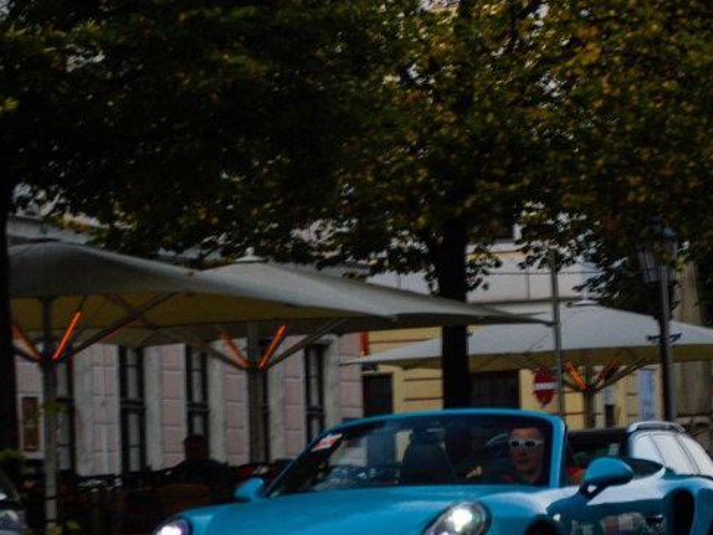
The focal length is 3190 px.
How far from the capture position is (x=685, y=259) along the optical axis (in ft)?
134

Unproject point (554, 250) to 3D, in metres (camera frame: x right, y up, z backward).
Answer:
(2.32, 0.20, -37.41)

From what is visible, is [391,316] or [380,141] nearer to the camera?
[391,316]

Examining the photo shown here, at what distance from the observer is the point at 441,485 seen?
15.5m

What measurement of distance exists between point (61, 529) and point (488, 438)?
25.4ft

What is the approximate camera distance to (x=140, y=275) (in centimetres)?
2303

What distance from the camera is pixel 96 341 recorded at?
25.2 meters

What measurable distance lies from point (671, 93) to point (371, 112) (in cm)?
907

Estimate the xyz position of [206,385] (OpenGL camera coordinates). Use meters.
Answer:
(-2.23, -1.76, -47.36)

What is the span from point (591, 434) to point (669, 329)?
15.9 meters

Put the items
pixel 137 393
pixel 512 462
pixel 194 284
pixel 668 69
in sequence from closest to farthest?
pixel 512 462, pixel 194 284, pixel 668 69, pixel 137 393

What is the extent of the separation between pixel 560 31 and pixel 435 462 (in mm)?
19196

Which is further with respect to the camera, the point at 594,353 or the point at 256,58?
the point at 594,353

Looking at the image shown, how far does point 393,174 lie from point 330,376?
17829 millimetres

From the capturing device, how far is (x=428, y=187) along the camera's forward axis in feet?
113

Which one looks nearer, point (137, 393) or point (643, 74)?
point (643, 74)

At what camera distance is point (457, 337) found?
35.0 metres

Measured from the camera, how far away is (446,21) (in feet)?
114

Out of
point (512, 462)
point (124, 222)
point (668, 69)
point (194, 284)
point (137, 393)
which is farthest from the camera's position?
point (137, 393)

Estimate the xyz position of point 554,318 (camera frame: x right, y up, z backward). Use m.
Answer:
(2.23, -0.57, -36.01)

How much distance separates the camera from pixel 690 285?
45.4 meters

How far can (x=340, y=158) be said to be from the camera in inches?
998

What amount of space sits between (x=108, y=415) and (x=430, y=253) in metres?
8.19
